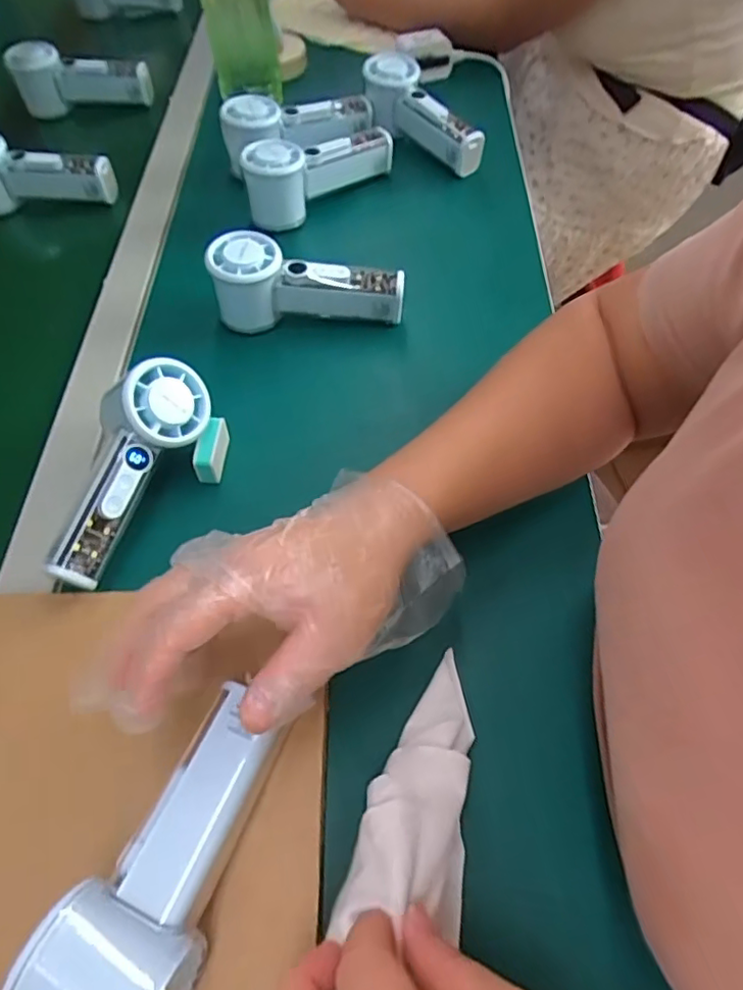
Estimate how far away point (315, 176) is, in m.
0.552
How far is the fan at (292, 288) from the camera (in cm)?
49.3
